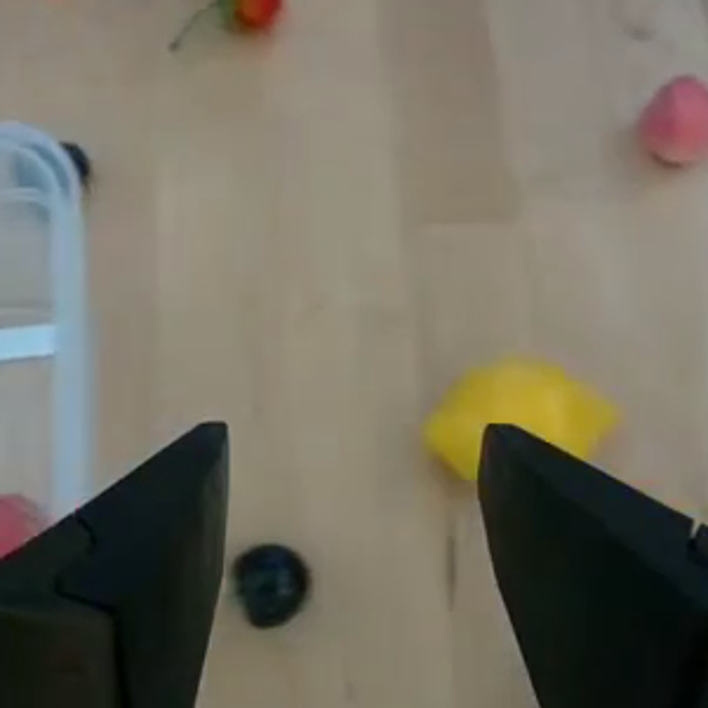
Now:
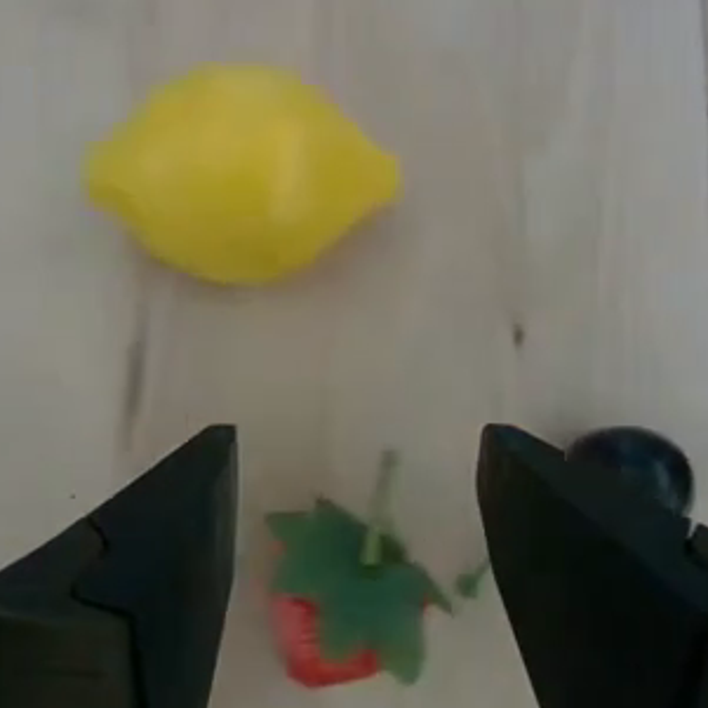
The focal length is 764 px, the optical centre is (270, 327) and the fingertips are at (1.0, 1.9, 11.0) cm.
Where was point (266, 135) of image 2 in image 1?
[538, 400]
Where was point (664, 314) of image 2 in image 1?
out of view
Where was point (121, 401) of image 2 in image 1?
[444, 578]
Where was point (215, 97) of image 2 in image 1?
[500, 383]
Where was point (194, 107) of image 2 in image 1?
[492, 388]
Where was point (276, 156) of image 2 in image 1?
[546, 412]
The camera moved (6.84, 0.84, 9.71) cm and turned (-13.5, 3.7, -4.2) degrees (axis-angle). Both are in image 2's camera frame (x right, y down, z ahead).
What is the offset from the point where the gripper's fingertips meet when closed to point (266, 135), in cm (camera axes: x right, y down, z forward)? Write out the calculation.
Same point in image 1: (538, 400)
Lens distortion: small
With the camera's turn undone = (538, 400) rotated by (13.5, -3.7, 4.2) degrees = (485, 237)
Shift in x = 485 − 266 = 219 px
Pixels from centre = 485 − 270 = 215 px
Depth = (focal length × move right − pixels from centre × move ahead) ÷ shift = (764 × 6.84 − 215 × 9.71) ÷ 219 = (5225.76 − 2087.65) ÷ 219 = 3138.11 ÷ 219 = 14.3 cm
Right of the camera = (x − centre x) × depth ÷ focal length = (266 − 270) × 14.3 ÷ 764 = -0.1 cm
Down from the camera = (y − centre y) × depth ÷ focal length = (135 − 327) × 14.3 ÷ 764 = -3.6 cm
Offset = (right, down, depth) − fingertips = (-0.1, -3.6, 14.3) − (1.0, 1.9, 11.0) = (-1.1, -5.5, 3.3) cm
Between the fingers? no
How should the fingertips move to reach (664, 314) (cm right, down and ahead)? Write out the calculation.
Same point in image 1: out of view, so can't triangulate
Depth ≈ 17.3 cm
Right of the camera = (x − centre x) × depth ÷ focal length = (664 − 270) × 17.3 ÷ 764 = 8.9 cm
Down from the camera = (y − centre y) × depth ÷ focal length = (314 − 327) × 17.3 ÷ 764 = -0.3 cm
Offset = (right, down, depth) − fingertips = (8.9, -0.3, 17.3) − (1.0, 1.9, 11.0) = (7.9, -2.2, 6.3) cm
Between the fingers? no
